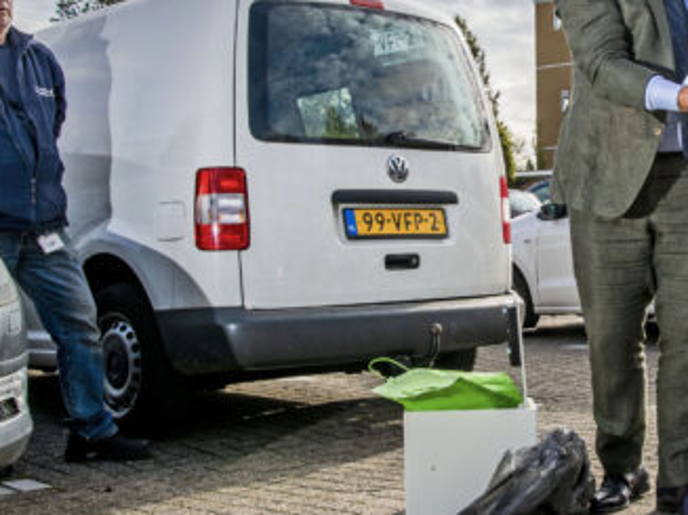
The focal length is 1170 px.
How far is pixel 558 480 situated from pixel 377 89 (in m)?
2.44

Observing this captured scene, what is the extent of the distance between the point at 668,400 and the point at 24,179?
3.00 metres

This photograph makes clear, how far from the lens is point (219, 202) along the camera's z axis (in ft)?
17.3

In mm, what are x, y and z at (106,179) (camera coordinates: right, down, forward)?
(-1152, -376, 6018)

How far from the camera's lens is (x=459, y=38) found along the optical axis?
6.35m

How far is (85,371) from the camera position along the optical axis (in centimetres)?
546

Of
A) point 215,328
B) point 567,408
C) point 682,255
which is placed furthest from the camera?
point 567,408

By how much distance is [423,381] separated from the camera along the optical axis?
4.16 meters

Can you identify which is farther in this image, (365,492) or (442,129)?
(442,129)

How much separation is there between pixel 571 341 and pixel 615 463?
623 centimetres

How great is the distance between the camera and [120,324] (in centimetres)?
597

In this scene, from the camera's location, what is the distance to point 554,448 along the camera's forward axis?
3991 mm

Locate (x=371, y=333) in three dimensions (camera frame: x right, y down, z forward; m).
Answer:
(0.13, 0.35, 5.45)

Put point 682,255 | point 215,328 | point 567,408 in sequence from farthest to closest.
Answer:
point 567,408
point 215,328
point 682,255

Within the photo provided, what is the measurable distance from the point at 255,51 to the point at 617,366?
2284 millimetres

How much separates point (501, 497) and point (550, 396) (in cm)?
309

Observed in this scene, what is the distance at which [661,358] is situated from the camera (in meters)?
4.07

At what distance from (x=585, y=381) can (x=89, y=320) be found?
3391 millimetres

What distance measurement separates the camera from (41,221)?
17.8 ft

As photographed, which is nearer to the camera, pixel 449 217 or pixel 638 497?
pixel 638 497

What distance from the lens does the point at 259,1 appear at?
551 centimetres

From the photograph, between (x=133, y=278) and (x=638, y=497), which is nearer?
(x=638, y=497)

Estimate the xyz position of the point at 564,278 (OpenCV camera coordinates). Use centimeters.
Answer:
(196, 18, 1025)
